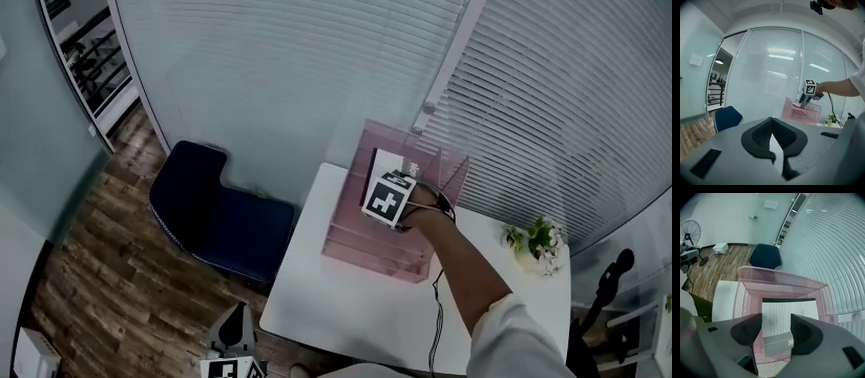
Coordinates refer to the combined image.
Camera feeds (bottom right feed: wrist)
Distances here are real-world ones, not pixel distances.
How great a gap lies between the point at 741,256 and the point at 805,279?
178.9cm

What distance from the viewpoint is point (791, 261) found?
1.788ft

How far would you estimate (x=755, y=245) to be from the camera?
1603mm

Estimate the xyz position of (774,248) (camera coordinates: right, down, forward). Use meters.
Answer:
(0.020, -0.481, 0.633)

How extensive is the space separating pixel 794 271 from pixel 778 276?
1.430 ft

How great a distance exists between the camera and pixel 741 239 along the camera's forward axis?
1.39m

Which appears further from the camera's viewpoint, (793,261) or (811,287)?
(793,261)

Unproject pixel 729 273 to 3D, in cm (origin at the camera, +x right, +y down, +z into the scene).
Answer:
(-102.5, -28.9, 108.7)

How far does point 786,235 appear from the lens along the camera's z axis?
67.5cm

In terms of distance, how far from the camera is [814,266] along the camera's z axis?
10.98 inches

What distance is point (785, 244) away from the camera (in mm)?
715

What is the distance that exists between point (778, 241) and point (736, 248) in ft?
4.70

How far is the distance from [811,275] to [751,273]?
0.36 metres

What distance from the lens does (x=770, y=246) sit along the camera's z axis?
2.012ft

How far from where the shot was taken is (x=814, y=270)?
0.917 feet

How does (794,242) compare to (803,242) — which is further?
(794,242)

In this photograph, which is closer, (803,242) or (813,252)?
(813,252)
